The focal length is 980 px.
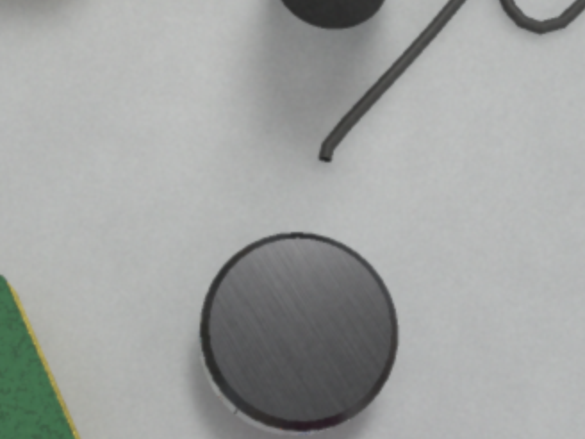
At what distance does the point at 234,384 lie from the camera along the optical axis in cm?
40.4

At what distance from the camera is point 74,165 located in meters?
0.458

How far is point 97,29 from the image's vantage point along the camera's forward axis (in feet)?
1.569

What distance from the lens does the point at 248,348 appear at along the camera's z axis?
40.9cm

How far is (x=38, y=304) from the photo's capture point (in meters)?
0.439

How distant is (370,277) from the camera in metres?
0.422

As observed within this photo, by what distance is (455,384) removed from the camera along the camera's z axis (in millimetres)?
449
